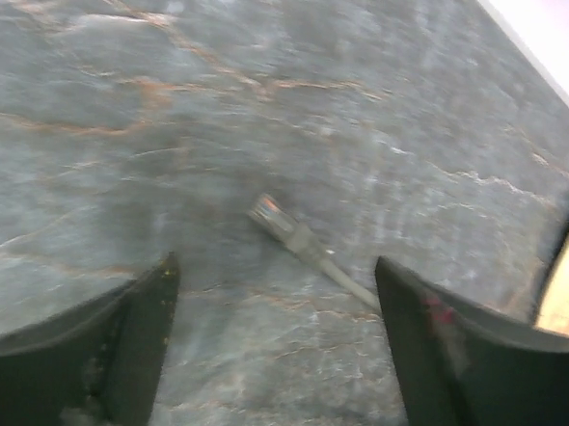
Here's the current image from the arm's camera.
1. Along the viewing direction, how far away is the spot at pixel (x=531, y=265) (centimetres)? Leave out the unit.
26.1
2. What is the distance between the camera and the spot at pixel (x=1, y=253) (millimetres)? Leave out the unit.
130
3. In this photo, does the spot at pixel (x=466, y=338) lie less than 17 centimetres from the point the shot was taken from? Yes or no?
yes
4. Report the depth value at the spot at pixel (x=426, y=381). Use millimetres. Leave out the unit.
94
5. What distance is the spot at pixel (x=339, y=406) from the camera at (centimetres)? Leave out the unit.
20.5
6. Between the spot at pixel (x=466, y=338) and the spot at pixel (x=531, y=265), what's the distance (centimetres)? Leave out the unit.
23.2
